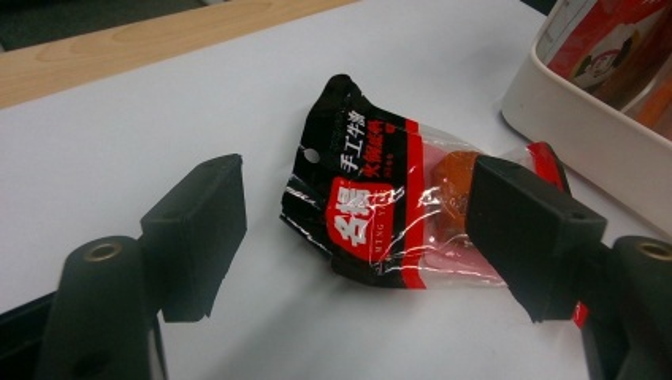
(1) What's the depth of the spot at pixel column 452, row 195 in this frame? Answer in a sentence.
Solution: The spot at pixel column 452, row 195 sits 6.7 inches from the camera.
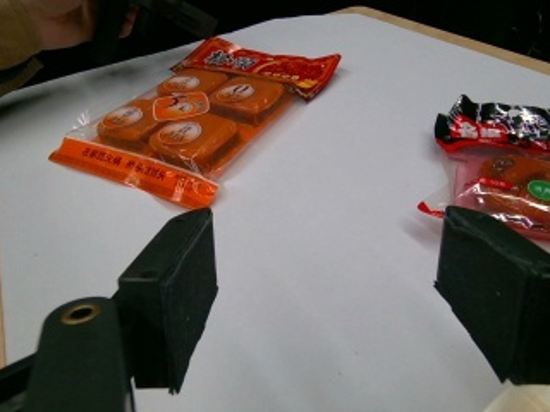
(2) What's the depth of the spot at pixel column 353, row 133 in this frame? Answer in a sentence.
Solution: The spot at pixel column 353, row 133 sits 12.9 inches from the camera.
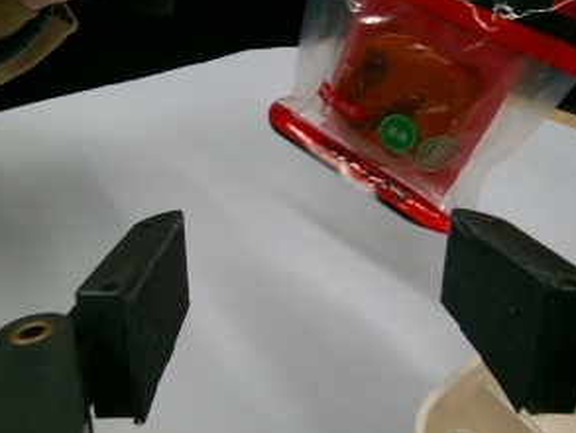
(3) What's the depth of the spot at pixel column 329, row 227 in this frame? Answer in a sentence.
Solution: The spot at pixel column 329, row 227 sits 12.2 inches from the camera.
